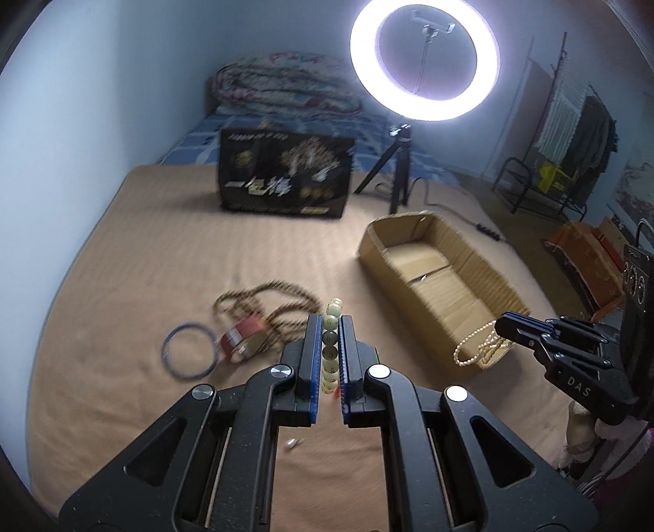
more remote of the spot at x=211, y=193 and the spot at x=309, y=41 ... the spot at x=309, y=41
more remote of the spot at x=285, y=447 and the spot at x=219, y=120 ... the spot at x=219, y=120
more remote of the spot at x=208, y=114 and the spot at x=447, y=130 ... the spot at x=447, y=130
